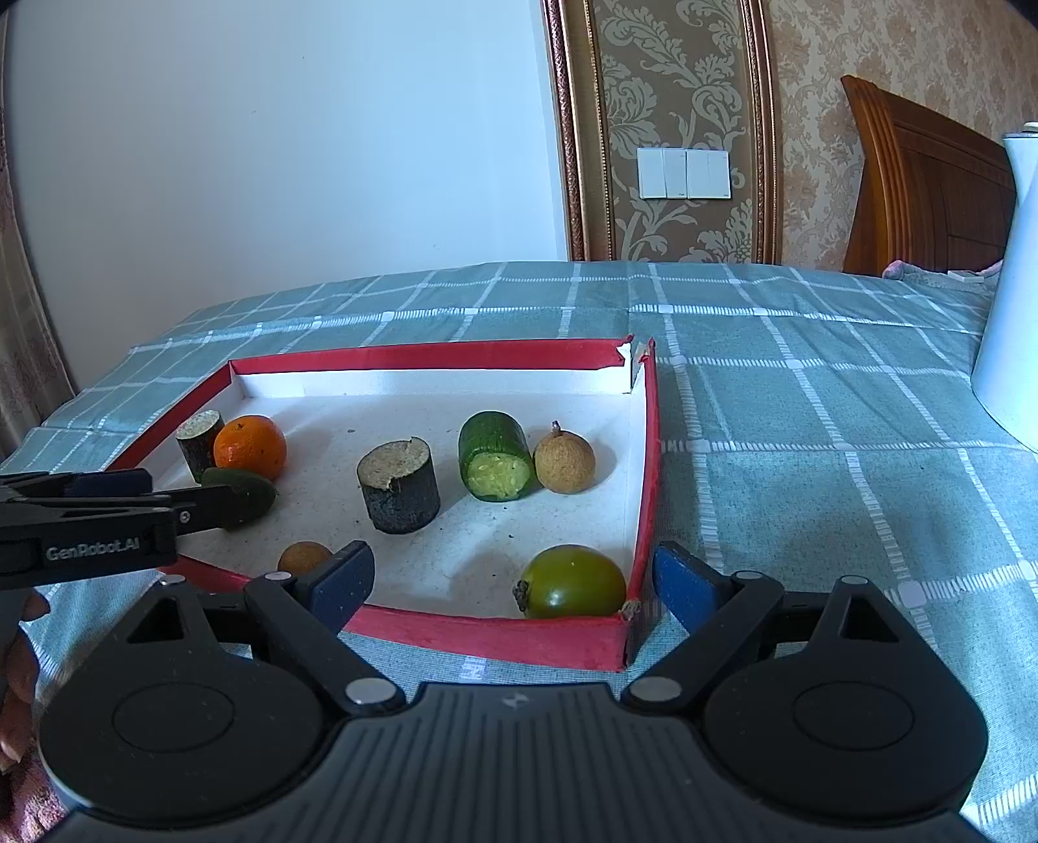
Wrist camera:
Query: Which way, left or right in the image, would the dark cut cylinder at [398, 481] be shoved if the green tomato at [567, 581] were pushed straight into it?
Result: left
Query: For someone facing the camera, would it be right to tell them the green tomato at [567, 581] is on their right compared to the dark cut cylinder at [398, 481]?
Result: no
